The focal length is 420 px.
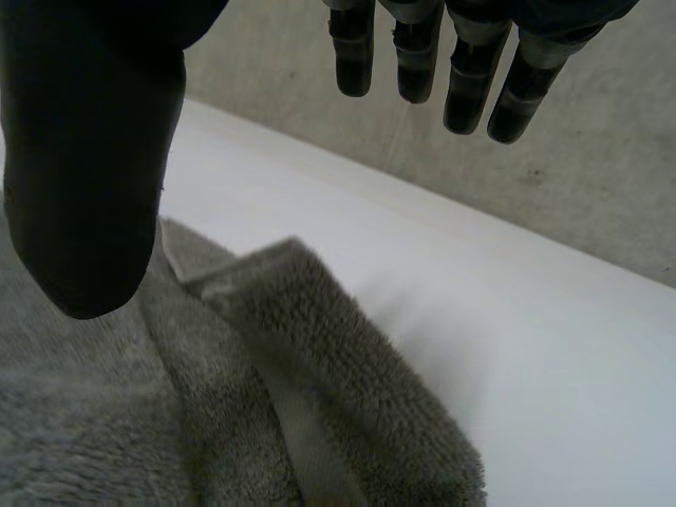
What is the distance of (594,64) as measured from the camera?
496 millimetres

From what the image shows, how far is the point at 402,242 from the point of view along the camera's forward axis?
0.479 meters

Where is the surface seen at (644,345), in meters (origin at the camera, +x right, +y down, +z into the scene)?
(0.306, 0.095, 0.406)

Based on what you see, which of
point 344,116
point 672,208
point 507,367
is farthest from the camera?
point 344,116

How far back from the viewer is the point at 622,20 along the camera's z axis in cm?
47.2

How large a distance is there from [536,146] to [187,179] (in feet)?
1.482

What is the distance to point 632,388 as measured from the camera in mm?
354

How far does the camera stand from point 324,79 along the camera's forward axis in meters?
0.677

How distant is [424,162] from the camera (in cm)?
63.3

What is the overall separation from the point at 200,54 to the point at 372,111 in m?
0.379

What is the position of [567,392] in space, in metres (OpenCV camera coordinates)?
(0.189, 0.115, 0.334)

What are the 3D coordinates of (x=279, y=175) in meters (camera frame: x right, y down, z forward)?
(-0.074, -0.100, 0.564)

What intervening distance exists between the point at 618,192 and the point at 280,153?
1.524ft

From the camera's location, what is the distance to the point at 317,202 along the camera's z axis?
518 mm

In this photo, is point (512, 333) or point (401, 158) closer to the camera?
point (512, 333)

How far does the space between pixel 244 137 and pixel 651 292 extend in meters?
0.598

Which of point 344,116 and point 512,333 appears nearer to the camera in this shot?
point 512,333

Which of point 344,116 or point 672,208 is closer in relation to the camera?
point 672,208

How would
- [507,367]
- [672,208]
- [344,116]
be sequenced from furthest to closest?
[344,116] → [672,208] → [507,367]

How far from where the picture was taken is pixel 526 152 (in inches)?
22.03

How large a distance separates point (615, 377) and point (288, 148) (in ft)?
1.727

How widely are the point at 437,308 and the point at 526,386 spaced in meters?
0.098

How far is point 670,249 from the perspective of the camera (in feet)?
1.669
